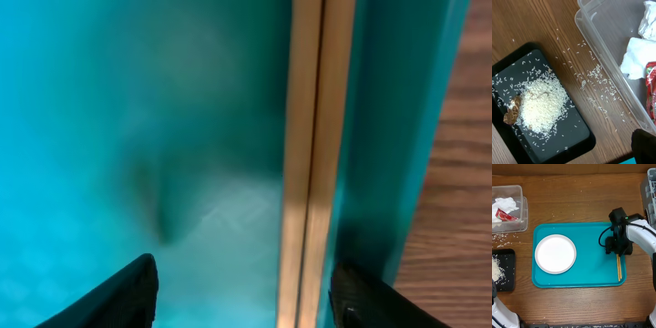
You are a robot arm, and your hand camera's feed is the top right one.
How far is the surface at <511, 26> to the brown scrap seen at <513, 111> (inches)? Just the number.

8.1

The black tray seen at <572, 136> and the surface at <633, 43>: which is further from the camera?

black tray seen at <572, 136>

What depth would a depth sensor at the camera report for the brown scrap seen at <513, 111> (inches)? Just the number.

13.3

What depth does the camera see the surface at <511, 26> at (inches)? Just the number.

13.6

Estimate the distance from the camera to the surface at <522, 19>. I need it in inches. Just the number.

13.5

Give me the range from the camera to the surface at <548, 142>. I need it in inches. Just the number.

14.3

